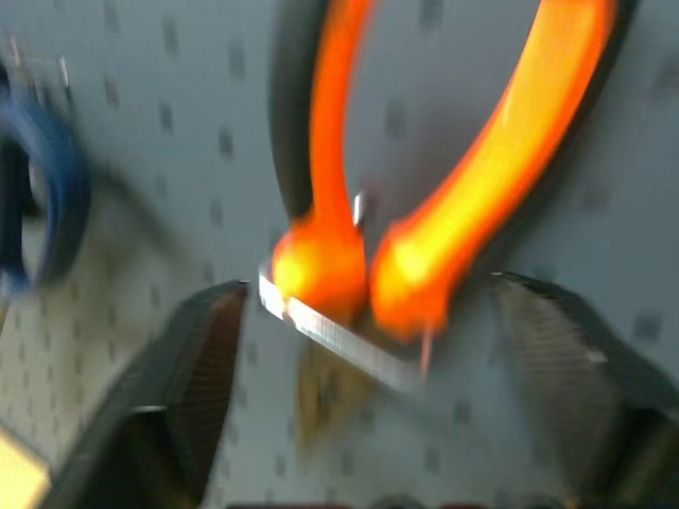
Prompt: Point 455,382 from point 326,179, distance in mm?
Response: about 74 mm

Prompt: Guess how far point 349,438 is from the lens. Report lengths in mm.
Response: about 147 mm

Prompt: Tell me which of point 482,48 and point 192,21 is more distant from the lens.
Response: point 192,21

Prompt: Am I right that point 414,77 is closer to the camera than point 452,402, or not? Write 1 for yes and 0 for no.
Response: 1

Prompt: Looking at this photo, what's the depth of point 326,179 in mm?
Response: about 87 mm

Prompt: Find the distance between point 455,382 and the camera. Report lengths in mm.
Response: about 122 mm

Prompt: Measure how far point 482,48 and point 349,438 are from each other. Report lengths in mm.
Response: about 126 mm

